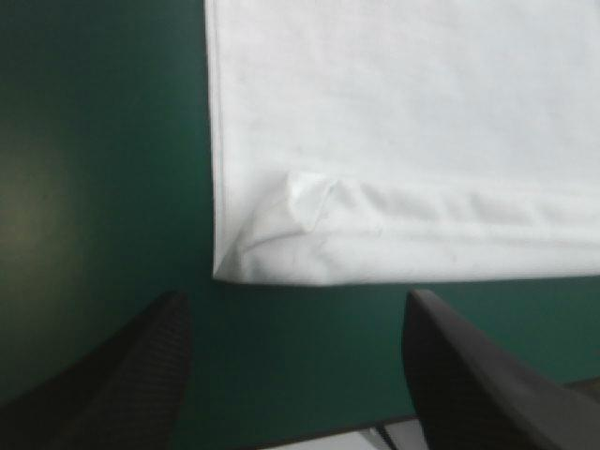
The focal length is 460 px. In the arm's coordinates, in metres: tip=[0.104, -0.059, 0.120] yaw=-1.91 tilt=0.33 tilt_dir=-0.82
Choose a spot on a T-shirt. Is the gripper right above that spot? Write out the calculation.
T-shirt: pixel (394, 141)
Spot straight below the gripper: (283, 287)
Gap right in the picture ≈ 0.043 m
Gap up in the picture ≈ 0.049 m
Picture right, in the arm's axes = (cos(yaw), sin(yaw)) = (cos(-1.91), sin(-1.91)) = (-0.333, -0.943)
Picture up, in the arm's axes = (-sin(yaw), cos(yaw)) = (0.943, -0.333)
Move = gap right × picture right + gap up × picture up = 0.043 × (-0.333, -0.943) + 0.049 × (0.943, -0.333) = (0.032, -0.057) m
Target = tip + move = (0.104, -0.059) + (0.032, -0.057) = (0.136, -0.116) m
Length of the move = √(0.032² + (-0.057)²) = 0.065 m
Lined up (within 0.02 m)? 0.065 ≥ 0.02, so no
